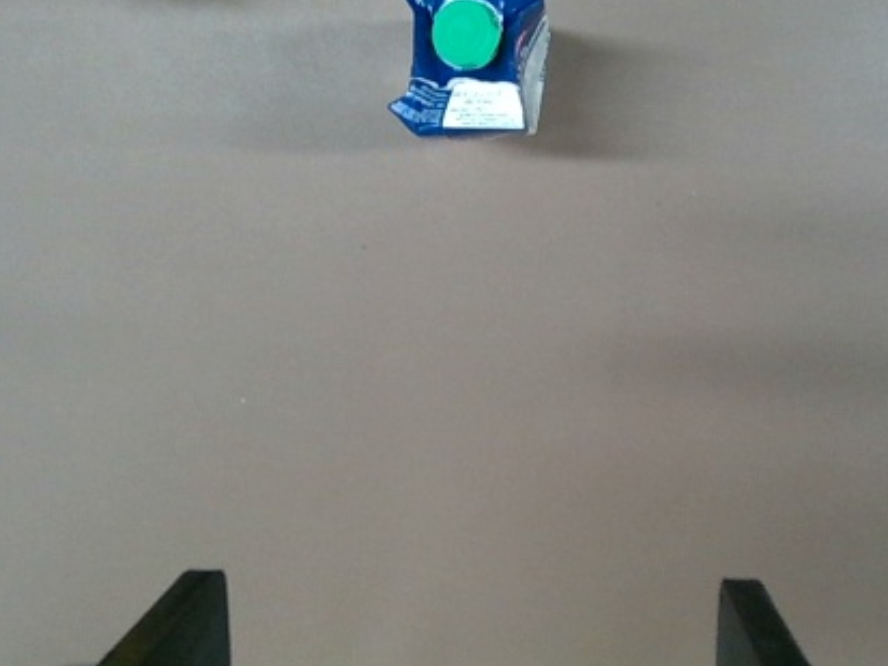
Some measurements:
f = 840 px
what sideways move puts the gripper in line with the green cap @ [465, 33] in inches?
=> left: 0.7 inches
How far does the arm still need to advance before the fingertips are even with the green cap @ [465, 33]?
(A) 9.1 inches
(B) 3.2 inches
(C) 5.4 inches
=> (A)
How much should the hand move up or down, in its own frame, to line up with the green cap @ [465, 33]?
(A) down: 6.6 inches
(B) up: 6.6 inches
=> (B)
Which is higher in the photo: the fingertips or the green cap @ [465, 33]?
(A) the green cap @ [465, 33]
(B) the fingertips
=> (A)
